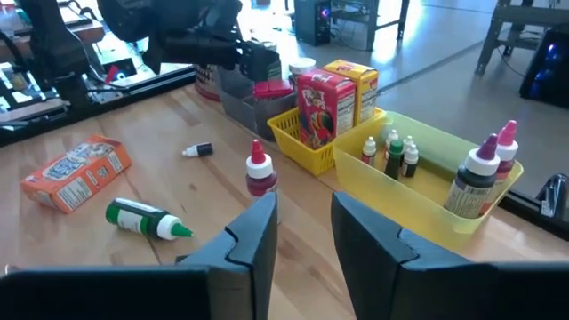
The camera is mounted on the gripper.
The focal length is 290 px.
If the tiny bottle located at <368, 152> should be pushed away from the red bottle located at <261, 174>, do the fingers go on its right or left side in the camera image?
a. left
b. right
a. left
To line the small bottle located at <139, 218> up vertically with the tiny bottle located at <368, 152> in the picture, must the small bottle located at <139, 218> slide to the left?
a. no
b. yes
a. no
If someone looked at this image through the back of the sheet, on which side of the small bottle located at <139, 218> would they see the red bottle located at <261, 174>, right or left?
a. left
b. right
a. left
